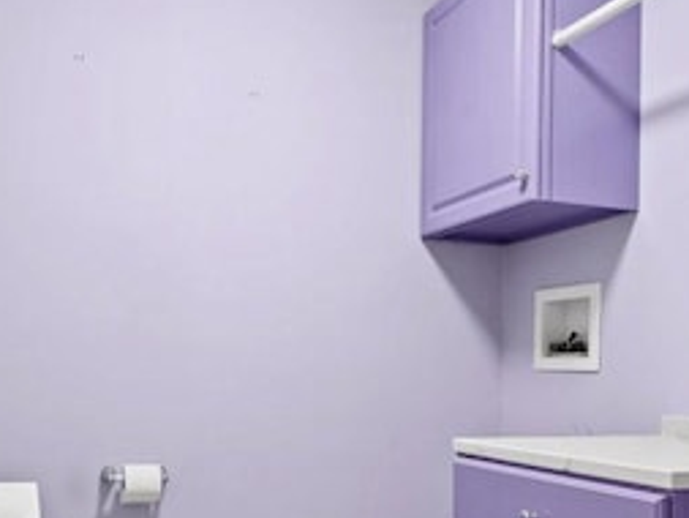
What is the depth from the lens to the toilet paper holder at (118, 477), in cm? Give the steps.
Edge pixels: (99, 476), (169, 474)
Real size across the view ≈ 20.0 cm
Size in pixels = √((169 - 99)² + (476 - 474)²) = 70 px
Focal length ≈ 780 px
Depth = focal length × real size / size in pixels = 780 × 20.0 / 70 = 222.9 cm
